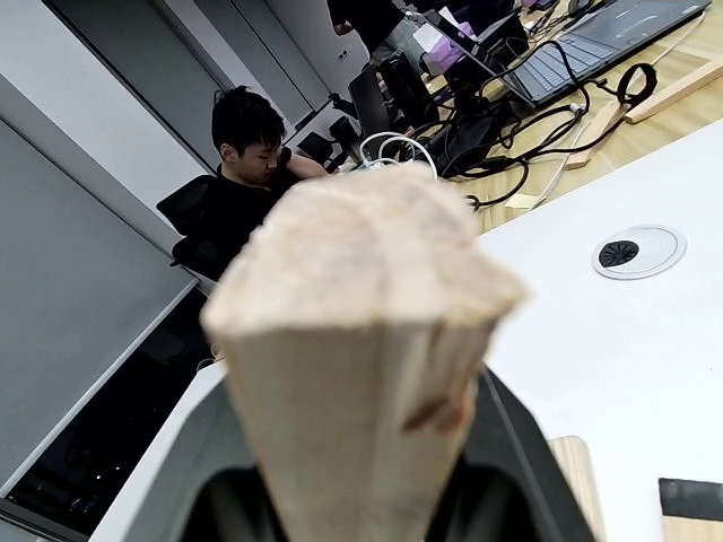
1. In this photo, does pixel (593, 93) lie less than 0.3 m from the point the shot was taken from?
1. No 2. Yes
1
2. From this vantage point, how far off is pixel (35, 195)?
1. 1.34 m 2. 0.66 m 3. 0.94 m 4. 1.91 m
1
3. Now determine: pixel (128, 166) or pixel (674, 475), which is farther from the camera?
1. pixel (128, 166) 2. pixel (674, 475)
1
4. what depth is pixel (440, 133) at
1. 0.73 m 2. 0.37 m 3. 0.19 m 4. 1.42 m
1
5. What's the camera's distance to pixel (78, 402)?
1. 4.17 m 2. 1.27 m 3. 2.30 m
2
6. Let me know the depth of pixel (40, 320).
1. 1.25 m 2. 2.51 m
1
